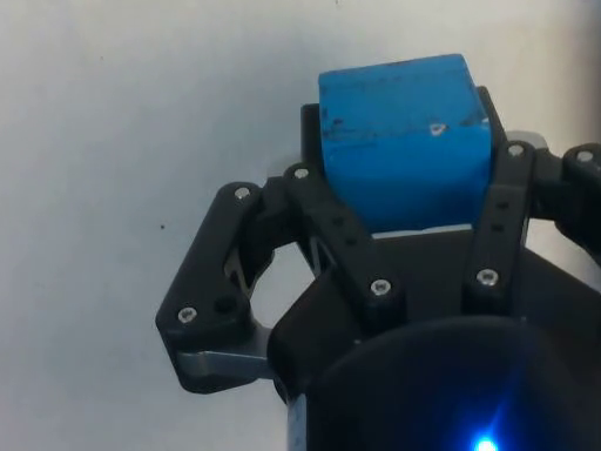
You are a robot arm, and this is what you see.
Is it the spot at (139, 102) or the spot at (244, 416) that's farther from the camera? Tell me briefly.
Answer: That's the spot at (244, 416).
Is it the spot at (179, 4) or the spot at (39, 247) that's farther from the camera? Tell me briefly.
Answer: That's the spot at (39, 247).
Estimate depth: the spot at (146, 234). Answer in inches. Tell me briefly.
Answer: Roughly 15.8 inches.
